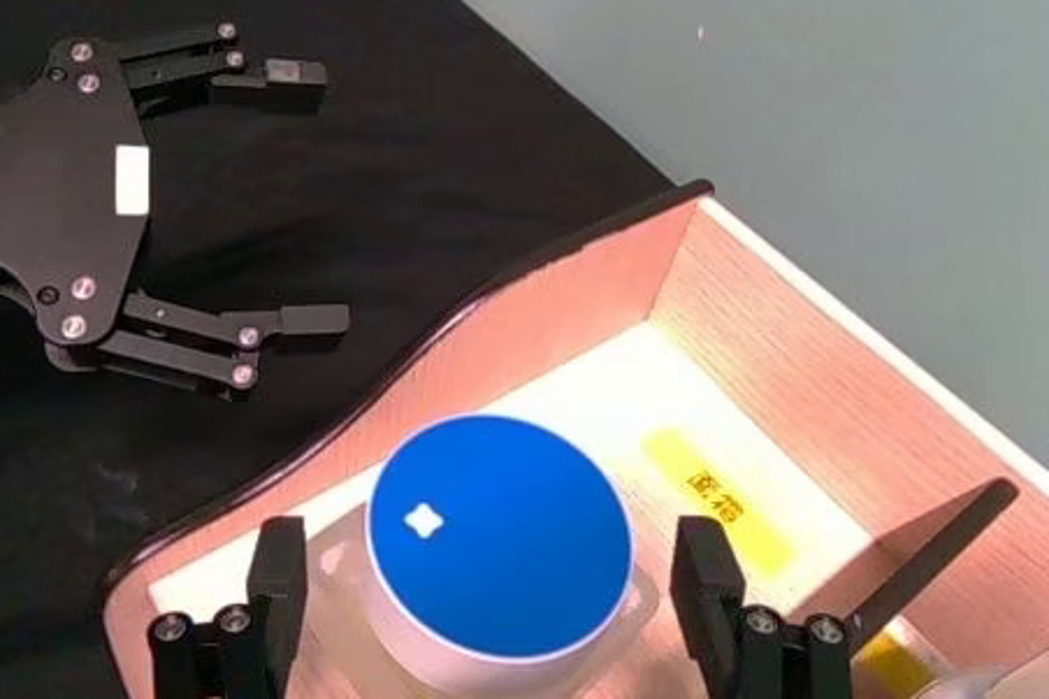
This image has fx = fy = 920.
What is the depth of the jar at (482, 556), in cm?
17.7
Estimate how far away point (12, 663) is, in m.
0.278
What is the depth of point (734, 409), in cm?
27.9
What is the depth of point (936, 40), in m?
0.360
